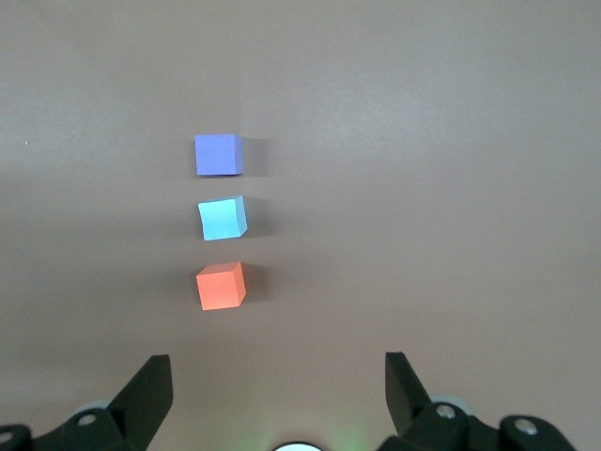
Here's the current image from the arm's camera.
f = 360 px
Question: which direction should the robot hand go, and how much, to face the blue block located at column 222, row 215 straight on
Answer: 11.0 cm to the left and 3.1 cm up in the gripper frame.

Question: Project the fingertip-to-blue block located at column 222, row 215 vector onto the approach axis: how long is it?
Answer: 40.6 cm in the pointing direction.

Question: how far left or right do the fingers have to go to be in line with the orange block located at column 222, row 290
Answer: Close to 11.5 cm to the left.

Question: Guess how far the orange block located at column 222, row 290 is from the lens.
Answer: Estimated at 58.6 cm.

